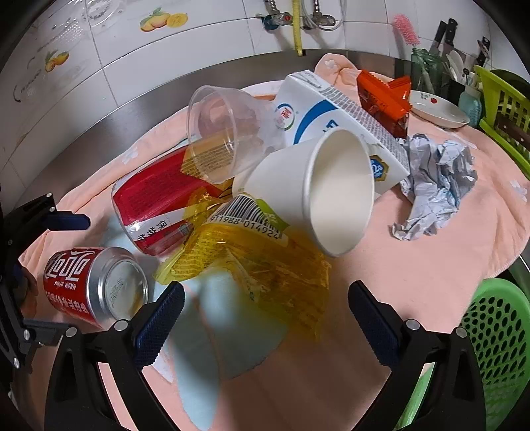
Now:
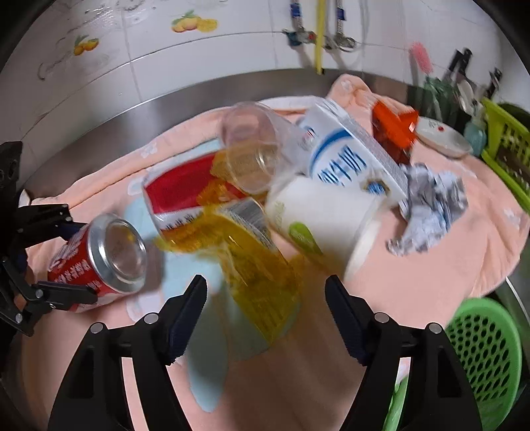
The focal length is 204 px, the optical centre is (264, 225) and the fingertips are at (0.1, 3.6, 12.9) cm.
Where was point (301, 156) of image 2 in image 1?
[278, 137]
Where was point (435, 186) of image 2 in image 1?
[439, 158]
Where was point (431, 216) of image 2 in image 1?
[438, 193]
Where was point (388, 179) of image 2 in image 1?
[385, 153]
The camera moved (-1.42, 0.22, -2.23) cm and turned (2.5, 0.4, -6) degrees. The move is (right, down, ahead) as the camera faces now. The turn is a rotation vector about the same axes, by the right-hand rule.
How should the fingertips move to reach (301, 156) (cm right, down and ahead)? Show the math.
Same point in image 1: (278, 137)
Lens distortion: too large to triangulate
Depth by eye: about 17.6 cm
Right of the camera: about 3.4 cm
Down from the camera: about -6.3 cm
From the fingertips = (right, down, depth) - fingertips = (3.4, -6.3, 17.6) - (0.1, 3.6, 12.9) = (3.3, -9.9, 4.7) cm
Would the fingertips close on that exact spot? no
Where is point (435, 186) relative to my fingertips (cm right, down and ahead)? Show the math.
Same point in image 1: (439, 158)
Lens distortion: too large to triangulate
Depth by eye: about 12.7 cm
Right of the camera: about 14.7 cm
Down from the camera: about -3.4 cm
From the fingertips = (right, down, depth) - fingertips = (14.7, -3.4, 12.7) - (0.1, 3.6, 12.9) = (14.6, -7.0, -0.2) cm
Would the fingertips close on that exact spot? no
